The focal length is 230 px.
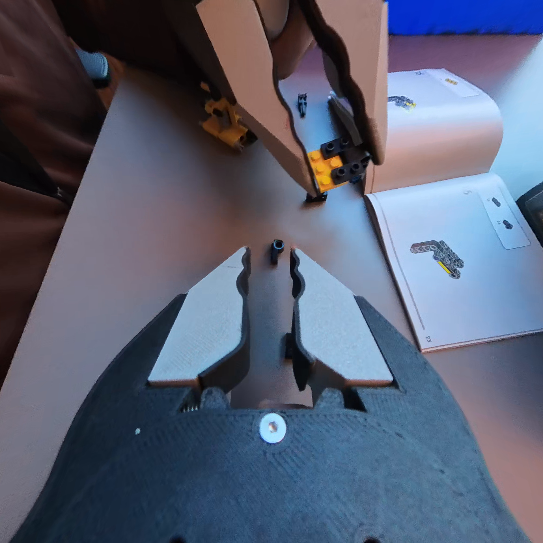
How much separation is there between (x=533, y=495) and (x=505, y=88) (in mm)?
311

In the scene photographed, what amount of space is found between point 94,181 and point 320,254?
0.208 metres

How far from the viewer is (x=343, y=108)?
19.3 cm

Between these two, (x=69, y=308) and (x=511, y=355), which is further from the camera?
(x=69, y=308)

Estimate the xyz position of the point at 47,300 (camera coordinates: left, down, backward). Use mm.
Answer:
(165, 22, -168)

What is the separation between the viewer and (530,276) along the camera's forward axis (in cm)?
15.1

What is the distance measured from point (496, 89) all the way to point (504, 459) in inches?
11.67

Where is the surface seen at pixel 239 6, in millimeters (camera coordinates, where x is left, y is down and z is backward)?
(14, -119, -102)

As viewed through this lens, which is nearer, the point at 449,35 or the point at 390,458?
the point at 390,458

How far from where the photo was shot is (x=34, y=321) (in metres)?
0.163

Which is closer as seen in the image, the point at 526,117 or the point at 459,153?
the point at 459,153

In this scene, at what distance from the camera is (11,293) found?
166 millimetres

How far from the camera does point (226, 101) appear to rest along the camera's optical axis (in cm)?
18.9

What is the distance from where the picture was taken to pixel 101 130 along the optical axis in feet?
0.735

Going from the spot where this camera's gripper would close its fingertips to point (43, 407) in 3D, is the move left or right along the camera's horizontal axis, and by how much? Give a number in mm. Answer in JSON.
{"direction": "left", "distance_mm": 143}

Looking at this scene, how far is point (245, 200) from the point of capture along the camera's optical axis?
188mm

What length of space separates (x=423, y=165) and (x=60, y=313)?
290 millimetres

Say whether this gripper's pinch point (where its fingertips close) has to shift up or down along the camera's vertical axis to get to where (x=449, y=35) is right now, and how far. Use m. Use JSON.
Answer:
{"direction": "up", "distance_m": 0.236}

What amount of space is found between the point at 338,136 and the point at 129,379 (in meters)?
0.231

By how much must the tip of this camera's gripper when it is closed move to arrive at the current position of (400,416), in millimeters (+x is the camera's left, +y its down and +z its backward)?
(-32, 49, 97)

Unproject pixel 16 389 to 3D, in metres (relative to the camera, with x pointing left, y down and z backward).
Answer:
(0.166, 0.077, -0.148)

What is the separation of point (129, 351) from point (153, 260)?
119mm

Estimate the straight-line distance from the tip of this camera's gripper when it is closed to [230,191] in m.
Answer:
0.075

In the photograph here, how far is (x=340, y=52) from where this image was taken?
0.108 meters

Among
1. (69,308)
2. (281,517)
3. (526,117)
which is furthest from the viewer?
(526,117)

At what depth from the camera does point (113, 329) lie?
0.520 feet

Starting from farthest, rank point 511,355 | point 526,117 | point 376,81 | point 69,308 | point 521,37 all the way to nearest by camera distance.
point 521,37 > point 526,117 > point 69,308 > point 511,355 > point 376,81
